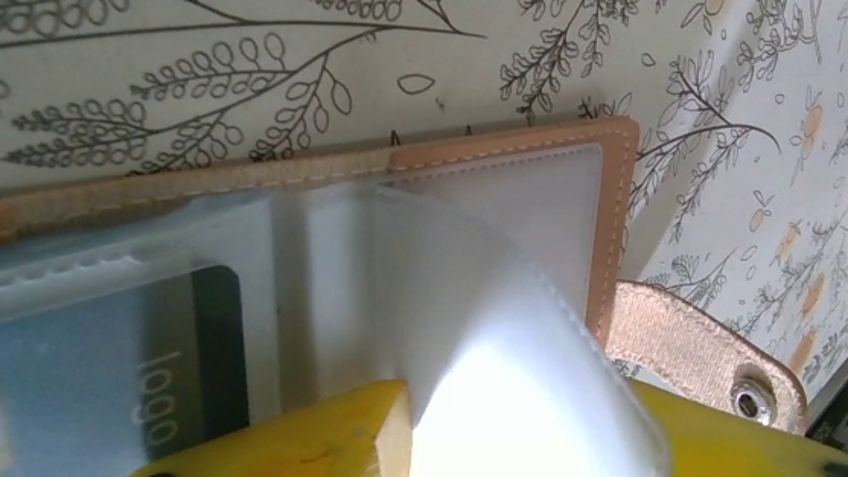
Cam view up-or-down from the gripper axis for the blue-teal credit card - Up.
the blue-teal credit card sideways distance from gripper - 42 mm left.
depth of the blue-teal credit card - 64 mm.
